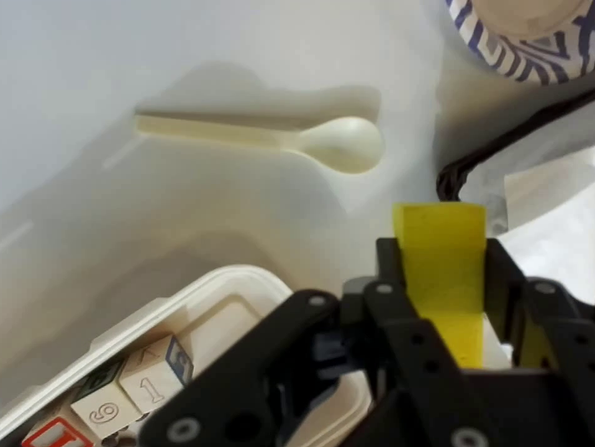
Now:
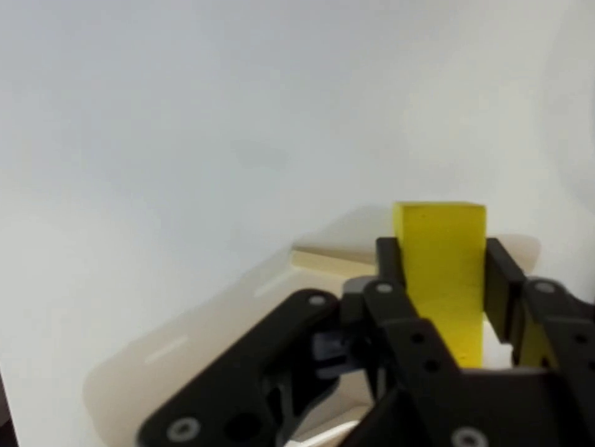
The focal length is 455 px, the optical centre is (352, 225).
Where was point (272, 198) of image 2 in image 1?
[102, 56]
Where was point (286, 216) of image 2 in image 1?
[122, 76]
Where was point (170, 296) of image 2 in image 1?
[3, 177]
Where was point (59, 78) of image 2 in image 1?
out of view
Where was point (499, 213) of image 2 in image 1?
[339, 63]
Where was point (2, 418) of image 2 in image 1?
out of view
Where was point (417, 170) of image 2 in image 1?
[253, 21]
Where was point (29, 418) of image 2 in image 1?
out of view
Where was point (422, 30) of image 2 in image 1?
out of view
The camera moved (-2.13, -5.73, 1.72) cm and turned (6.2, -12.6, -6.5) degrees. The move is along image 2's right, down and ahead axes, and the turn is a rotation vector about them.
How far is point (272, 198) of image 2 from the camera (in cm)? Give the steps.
Match in image 1: (102, 56)
Lens distortion: small
Corrected for the turn = (102, 56) rotated by (-6.2, 12.6, 6.5) degrees = (241, 103)
Disparity in y = 103 - 198 = -95 px
Pixels from centre = 103 - 225 = -122 px
Depth = (focal length · move down - pixels from centre · move ahead) / disparity = (455 · (-5.73) - (-122) · 1.72) / (-95) = (-2607.15 - (-209.84)) / (-95) = -2397.31 / (-95) = 25.2 cm
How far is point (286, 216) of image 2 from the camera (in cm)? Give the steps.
Match in image 1: (122, 76)
Lens distortion: small
Corrected for the turn = (122, 76) rotated by (-6.2, 12.6, 6.5) degrees = (255, 121)
Disparity in y = 121 - 216 = -95 px
Pixels from centre = 121 - 225 = -104 px
Depth = (focal length · move down - pixels from centre · move ahead) / disparity = (455 · (-5.73) - (-104) · 1.72) / (-95) = (-2607.15 - (-178.88)) / (-95) = -2428.27 / (-95) = 25.6 cm
